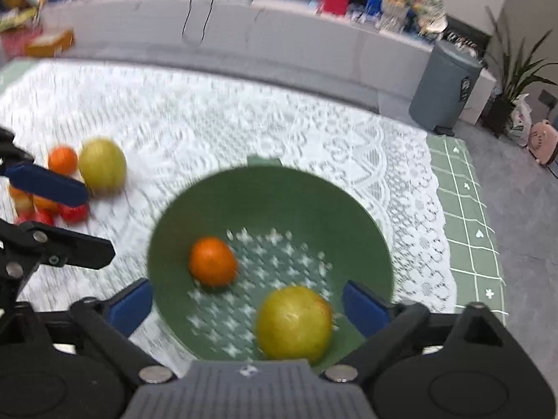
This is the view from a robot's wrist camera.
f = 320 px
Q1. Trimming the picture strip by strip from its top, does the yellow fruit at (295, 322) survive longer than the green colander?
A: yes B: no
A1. A: yes

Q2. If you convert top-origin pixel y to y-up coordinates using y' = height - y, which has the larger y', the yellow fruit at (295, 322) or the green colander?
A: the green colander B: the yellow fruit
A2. A: the green colander

